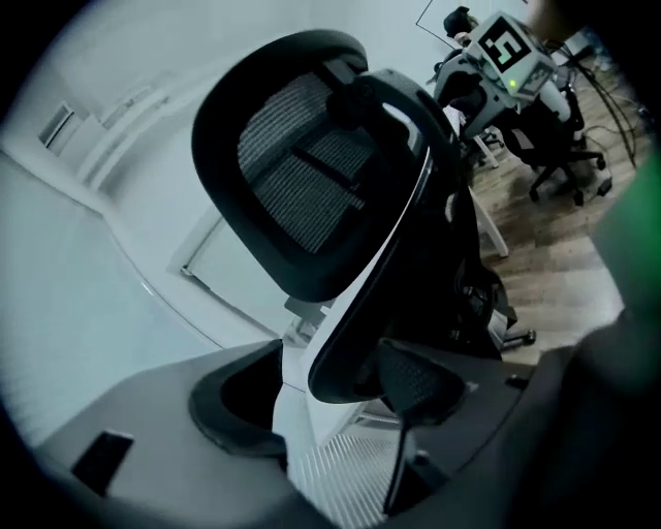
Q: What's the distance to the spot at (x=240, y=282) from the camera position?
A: 100.8 centimetres from the camera.
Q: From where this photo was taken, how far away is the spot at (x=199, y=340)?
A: Roughly 49.6 centimetres from the viewpoint.
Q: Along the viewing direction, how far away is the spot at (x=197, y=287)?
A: Maybe 92.4 centimetres.
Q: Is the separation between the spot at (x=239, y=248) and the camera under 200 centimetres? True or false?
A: True
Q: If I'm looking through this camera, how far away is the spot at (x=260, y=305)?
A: It's about 102.8 centimetres away.
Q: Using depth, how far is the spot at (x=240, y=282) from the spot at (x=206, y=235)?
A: 44.6 centimetres or so.
